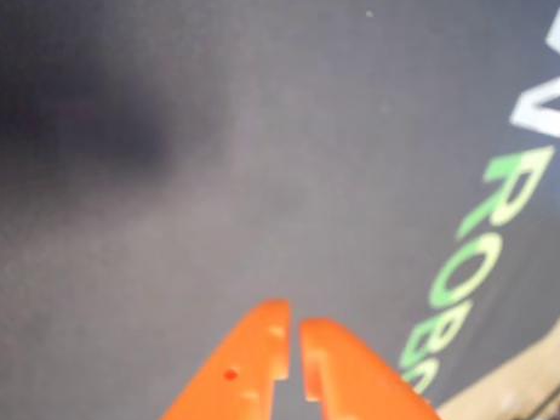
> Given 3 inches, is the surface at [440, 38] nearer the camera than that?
No
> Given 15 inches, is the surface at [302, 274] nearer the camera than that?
Yes
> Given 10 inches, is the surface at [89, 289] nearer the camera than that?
Yes
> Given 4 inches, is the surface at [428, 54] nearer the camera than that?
No
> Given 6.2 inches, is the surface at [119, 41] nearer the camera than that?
Yes
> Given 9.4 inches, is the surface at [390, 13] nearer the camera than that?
Yes
